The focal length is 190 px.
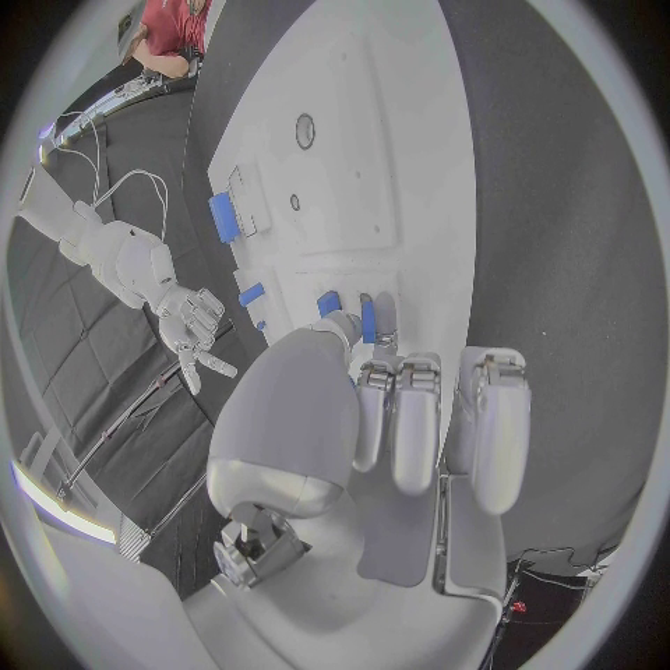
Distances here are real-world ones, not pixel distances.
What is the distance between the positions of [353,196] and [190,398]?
123.6cm

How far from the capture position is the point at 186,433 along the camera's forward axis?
0.88 metres

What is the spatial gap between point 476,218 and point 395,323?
0.08m

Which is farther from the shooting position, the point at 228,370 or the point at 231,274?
the point at 231,274

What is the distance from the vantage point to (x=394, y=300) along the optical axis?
0.14 meters

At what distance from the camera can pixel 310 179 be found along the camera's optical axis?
0.13 m

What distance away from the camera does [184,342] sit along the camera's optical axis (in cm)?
24.7

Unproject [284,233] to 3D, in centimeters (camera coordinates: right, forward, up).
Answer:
(-6.1, 19.5, 9.2)

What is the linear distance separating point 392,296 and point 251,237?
0.727 feet

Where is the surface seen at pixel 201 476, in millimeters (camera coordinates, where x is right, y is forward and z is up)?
(-903, 934, -740)

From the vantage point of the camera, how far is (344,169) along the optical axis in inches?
4.30

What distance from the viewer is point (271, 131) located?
129mm

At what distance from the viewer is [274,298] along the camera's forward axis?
0.25 m

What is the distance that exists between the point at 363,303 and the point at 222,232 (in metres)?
0.24

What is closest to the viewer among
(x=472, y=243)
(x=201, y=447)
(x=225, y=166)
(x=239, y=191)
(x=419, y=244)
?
(x=472, y=243)

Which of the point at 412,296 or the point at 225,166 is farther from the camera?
the point at 225,166

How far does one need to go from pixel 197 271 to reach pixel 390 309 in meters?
1.14

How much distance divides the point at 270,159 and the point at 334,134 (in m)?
0.09

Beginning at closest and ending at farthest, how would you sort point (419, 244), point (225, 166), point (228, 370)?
point (419, 244) < point (225, 166) < point (228, 370)

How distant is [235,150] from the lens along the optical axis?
184mm

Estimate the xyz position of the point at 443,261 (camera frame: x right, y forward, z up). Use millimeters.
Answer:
(65, 104, 37)

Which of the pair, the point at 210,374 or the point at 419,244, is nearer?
the point at 419,244

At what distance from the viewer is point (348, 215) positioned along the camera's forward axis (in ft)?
0.41
